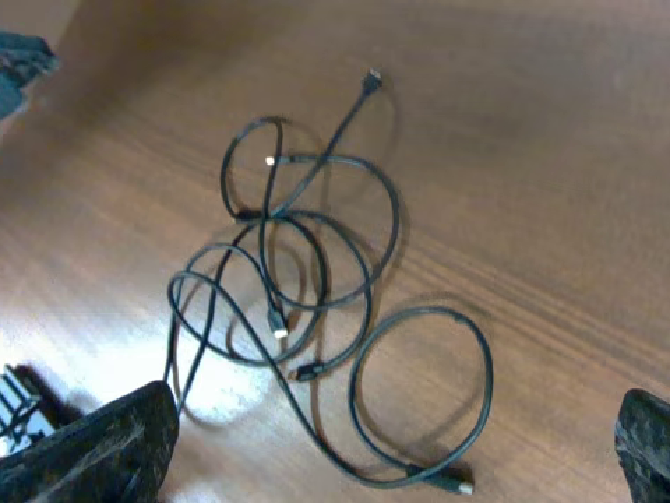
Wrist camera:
Query: What's the along-axis gap between the gripper tips and the plug at (447,479)? Tell me briefly.
Result: 16.6 cm forward.
Query: In the wrist view, how should the gripper be shifted to sit in line with the plug at (447,479)? Reply in plain English.
Result: 3.4 cm right and 22.8 cm down in the end effector's frame.
